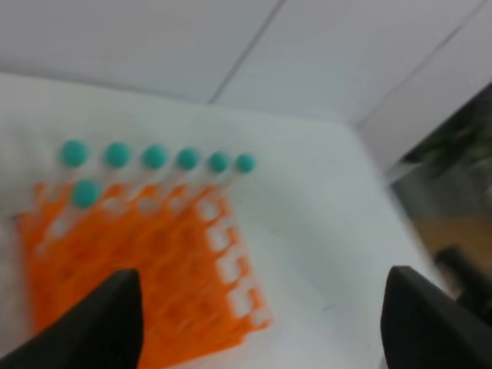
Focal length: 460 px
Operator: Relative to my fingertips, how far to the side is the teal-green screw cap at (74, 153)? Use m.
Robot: 0.15 m to the left, roughly.
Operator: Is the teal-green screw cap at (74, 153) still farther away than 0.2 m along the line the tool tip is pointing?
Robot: yes
